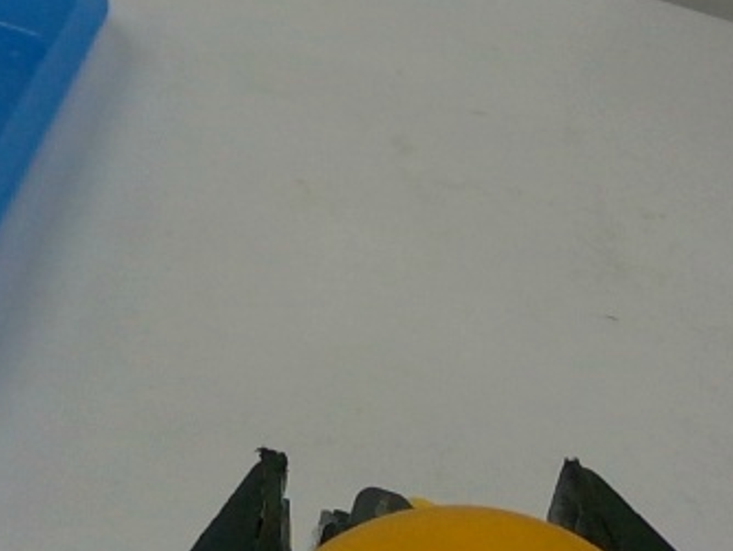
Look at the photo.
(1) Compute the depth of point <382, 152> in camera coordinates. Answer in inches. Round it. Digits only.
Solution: 16
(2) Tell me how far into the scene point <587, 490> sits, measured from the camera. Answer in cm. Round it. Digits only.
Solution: 9
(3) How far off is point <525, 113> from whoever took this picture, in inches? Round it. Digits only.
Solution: 19
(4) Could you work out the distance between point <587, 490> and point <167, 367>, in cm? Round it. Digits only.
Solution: 22
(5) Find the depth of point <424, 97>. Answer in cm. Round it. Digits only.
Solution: 45
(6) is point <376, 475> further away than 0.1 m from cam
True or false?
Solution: true
